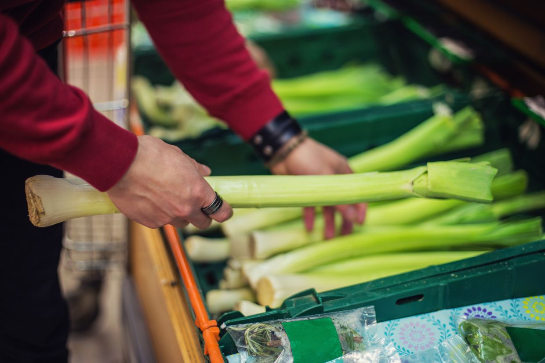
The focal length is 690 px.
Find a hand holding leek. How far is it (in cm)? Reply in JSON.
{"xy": [241, 190], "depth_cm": 69.8}
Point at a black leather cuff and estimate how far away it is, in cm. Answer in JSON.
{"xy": [274, 135], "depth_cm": 79.1}
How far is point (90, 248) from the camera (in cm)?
114.8
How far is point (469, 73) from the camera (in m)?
1.076
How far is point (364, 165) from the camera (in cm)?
94.5
